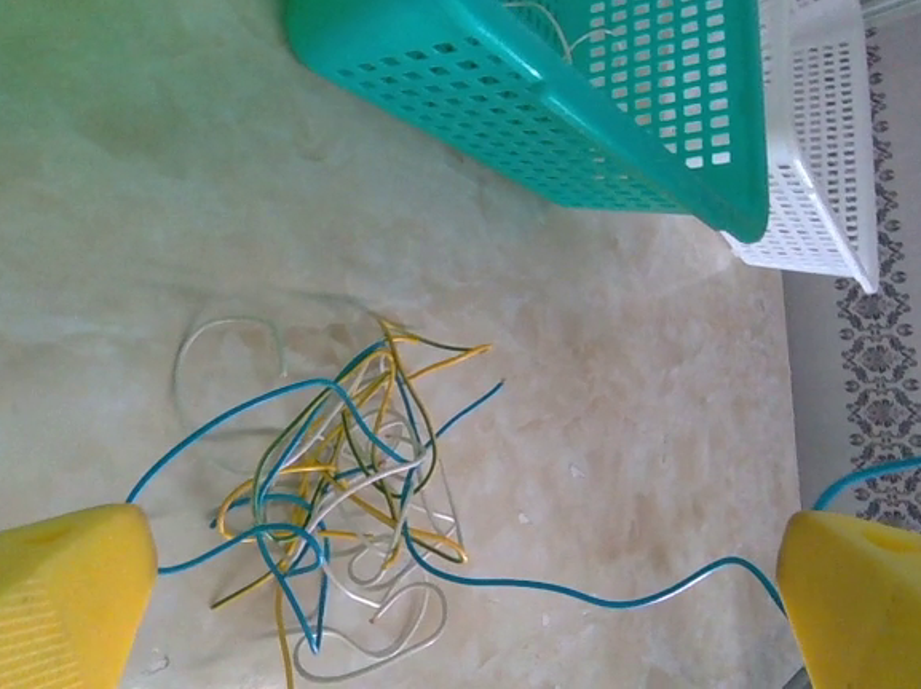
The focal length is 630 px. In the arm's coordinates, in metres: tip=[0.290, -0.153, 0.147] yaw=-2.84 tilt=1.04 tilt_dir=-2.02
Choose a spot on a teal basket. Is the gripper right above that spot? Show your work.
Teal basket: at (423, 18)
Where the gripper would land: (113, 495)
Error right in the picture ≈ 0.037 m
Error up in the picture ≈ 0.137 m
Picture right, in the arm's axes = (cos(yaw), sin(yaw)) = (cos(-2.84), sin(-2.84)) = (-0.955, -0.297)
Picture up, in the arm's axes = (-sin(yaw), cos(yaw)) = (0.297, -0.955)
Move = error right * picture right + error up * picture up = 0.037 * (-0.955, -0.297) + 0.137 * (0.297, -0.955) = (0.005, -0.142) m
Target = tip + move = (0.290, -0.153) + (0.005, -0.142) = (0.295, -0.295) m
Length of the move = sqrt(0.005^2 + (-0.142)^2) = 0.142 m
Lined up (within 0.02 m)? 0.142 >= 0.02, so no
